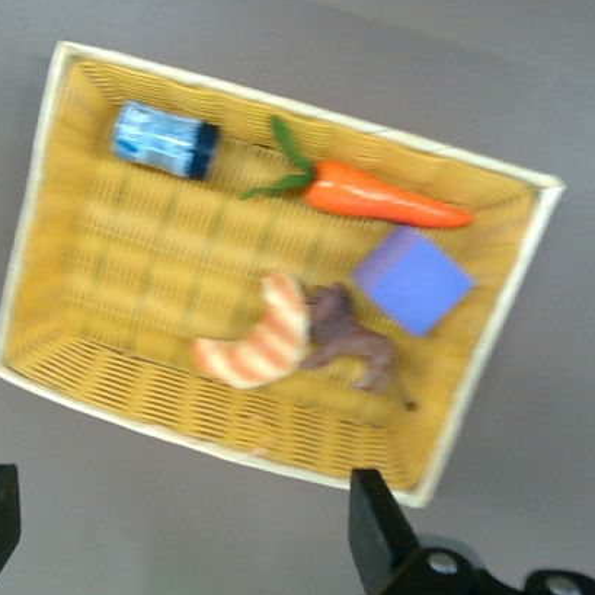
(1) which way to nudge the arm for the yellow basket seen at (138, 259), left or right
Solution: Left
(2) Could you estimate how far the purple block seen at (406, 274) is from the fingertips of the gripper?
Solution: 0.319 m
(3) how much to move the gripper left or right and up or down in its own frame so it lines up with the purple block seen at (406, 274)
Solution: Right: 0.153 m; up: 0.029 m
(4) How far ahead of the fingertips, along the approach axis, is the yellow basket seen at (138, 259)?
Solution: 0.353 m
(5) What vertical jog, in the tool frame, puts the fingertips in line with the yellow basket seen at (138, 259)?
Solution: Up: 0.034 m
